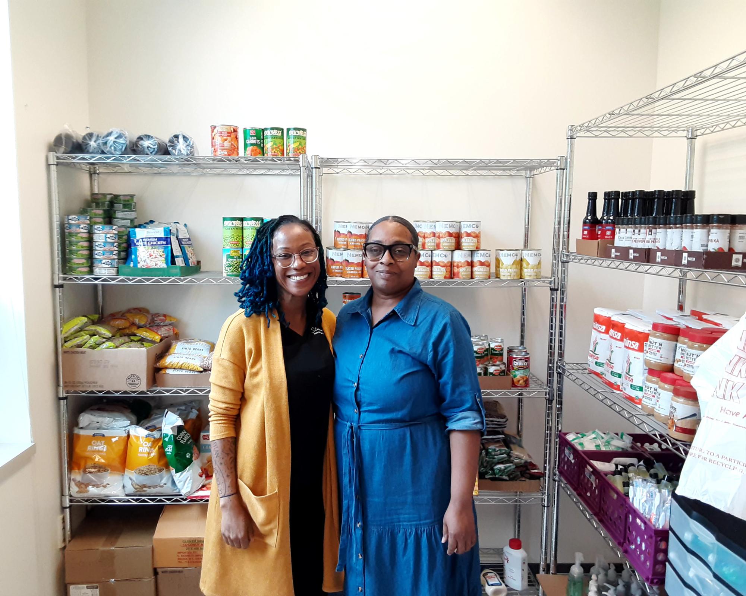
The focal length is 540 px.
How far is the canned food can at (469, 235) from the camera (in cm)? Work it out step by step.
Endpoints: (470, 221), (470, 250)
True size ~ 12.8 cm
Size in the image = 250 - 221 = 29 px
Distance from the camera = focal length * true size / size in the image = 540 * 12.8 / 29 = 238.3 cm
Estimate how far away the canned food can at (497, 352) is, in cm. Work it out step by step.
Endpoints: (496, 338), (496, 363)
True size ~ 11.4 cm
Size in the image = 363 - 338 = 25 px
Distance from the camera = focal length * true size / size in the image = 540 * 11.4 / 25 = 246.2 cm
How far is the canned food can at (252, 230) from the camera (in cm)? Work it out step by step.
Endpoints: (249, 216), (249, 248)
True size ~ 13.5 cm
Size in the image = 248 - 216 = 32 px
Distance from the camera = focal length * true size / size in the image = 540 * 13.5 / 32 = 227.8 cm
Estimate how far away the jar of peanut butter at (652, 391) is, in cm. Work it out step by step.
Endpoints: (654, 369), (646, 412)
True size ~ 13.8 cm
Size in the image = sqrt((654 - 646)**2 + (412 - 369)**2) = 44 px
Distance from the camera = focal length * true size / size in the image = 540 * 13.8 / 44 = 169.4 cm
